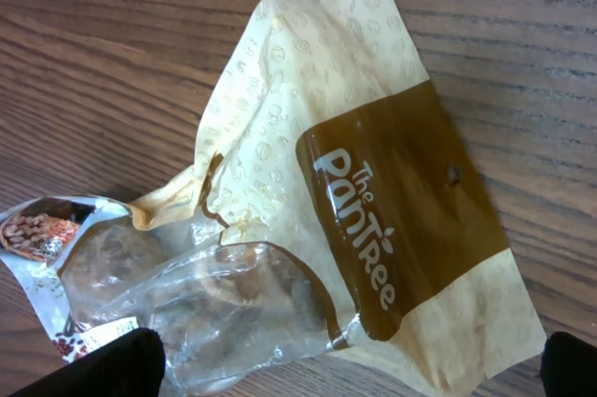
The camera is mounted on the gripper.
Input: Spin the picture half a turn in its own plane. Which side of the brown printed label at x=405, y=213 is the packet at x=314, y=248 on then, right or left?
Output: right
Input: Is the white printed label at x=106, y=329 the wrong answer to 'which is more to the right in this image, the white printed label at x=106, y=329 or the brown printed label at x=405, y=213?'
Output: yes
Input: Which of the packet at x=314, y=248 or the white printed label at x=106, y=329 would come nearer the other if slid leftward in the camera's view?
Output: the packet
